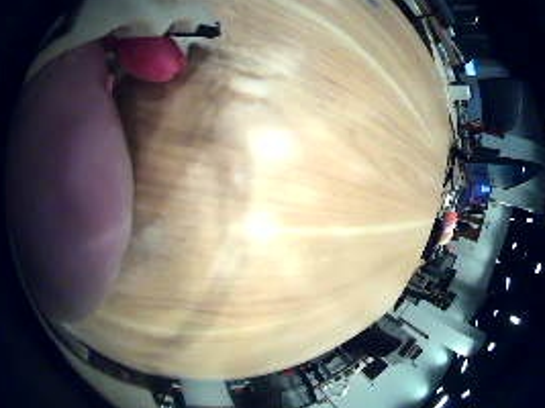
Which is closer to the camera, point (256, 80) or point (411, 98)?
point (256, 80)

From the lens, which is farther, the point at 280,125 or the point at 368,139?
the point at 368,139

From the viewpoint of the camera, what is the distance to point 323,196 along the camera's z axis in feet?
0.342

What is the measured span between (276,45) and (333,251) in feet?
0.525

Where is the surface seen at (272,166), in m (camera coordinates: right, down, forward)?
(0.000, -0.021, 0.084)

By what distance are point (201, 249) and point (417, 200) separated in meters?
0.293

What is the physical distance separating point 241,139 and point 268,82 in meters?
0.035

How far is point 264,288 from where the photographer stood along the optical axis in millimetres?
115

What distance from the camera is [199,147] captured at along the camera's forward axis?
0.067 meters

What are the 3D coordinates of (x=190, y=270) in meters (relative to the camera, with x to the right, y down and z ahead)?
(-0.051, 0.043, 0.089)

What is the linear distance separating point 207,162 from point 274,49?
75 mm

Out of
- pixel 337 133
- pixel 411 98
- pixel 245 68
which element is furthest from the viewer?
pixel 411 98

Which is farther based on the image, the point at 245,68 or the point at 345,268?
the point at 345,268

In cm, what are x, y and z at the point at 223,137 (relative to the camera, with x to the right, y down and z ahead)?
(-2.5, -3.2, 7.0)

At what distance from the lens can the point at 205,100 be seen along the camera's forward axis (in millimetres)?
60

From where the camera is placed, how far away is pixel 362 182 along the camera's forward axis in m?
0.116

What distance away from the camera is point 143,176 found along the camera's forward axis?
62 mm

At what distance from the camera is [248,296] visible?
0.113 meters

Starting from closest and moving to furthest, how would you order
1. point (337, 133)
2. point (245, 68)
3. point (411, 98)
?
point (245, 68), point (337, 133), point (411, 98)

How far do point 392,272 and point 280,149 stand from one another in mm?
320

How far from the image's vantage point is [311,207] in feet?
0.339

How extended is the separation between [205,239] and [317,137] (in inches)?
3.59

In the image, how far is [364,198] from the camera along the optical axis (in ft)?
0.404
